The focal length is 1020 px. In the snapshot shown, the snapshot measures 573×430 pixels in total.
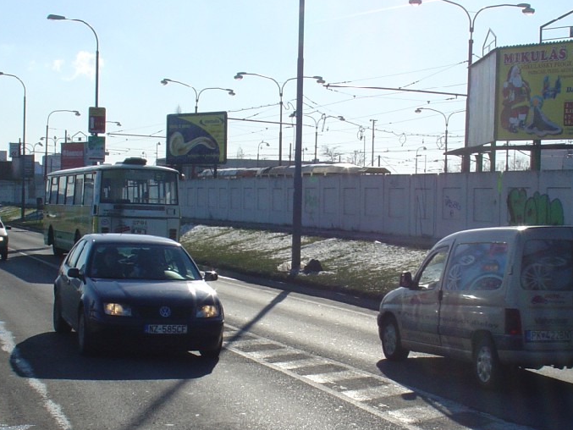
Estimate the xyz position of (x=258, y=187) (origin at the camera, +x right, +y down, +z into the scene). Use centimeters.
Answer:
(-144, -140, 5259)

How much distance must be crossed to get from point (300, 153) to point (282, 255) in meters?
7.35

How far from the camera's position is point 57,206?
118ft

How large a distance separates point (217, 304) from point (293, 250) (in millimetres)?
14826

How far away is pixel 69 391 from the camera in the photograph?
34.1ft

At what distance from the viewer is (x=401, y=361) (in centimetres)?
1308

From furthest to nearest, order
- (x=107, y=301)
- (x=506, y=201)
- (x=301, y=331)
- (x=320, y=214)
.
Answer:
(x=320, y=214)
(x=506, y=201)
(x=301, y=331)
(x=107, y=301)

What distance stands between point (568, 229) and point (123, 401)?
16.7 feet

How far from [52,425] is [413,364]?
224 inches

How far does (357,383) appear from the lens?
37.1 ft

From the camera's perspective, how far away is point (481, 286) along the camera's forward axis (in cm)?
1129

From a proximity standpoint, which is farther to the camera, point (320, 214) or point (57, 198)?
point (320, 214)

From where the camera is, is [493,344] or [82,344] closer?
[493,344]

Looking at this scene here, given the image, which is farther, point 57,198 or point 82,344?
point 57,198

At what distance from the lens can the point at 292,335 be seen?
15.8 metres

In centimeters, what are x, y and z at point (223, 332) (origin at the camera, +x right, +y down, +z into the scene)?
(-95, 177, 1530)

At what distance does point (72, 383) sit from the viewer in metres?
10.8

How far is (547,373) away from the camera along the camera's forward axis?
12698 millimetres

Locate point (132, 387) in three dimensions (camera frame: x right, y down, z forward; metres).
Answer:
(-1.65, 1.85, 10.79)

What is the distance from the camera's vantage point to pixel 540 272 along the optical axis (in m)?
10.8

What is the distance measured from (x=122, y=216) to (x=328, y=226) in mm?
16063

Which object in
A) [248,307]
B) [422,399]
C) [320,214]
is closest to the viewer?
[422,399]

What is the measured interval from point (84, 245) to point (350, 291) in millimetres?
10398
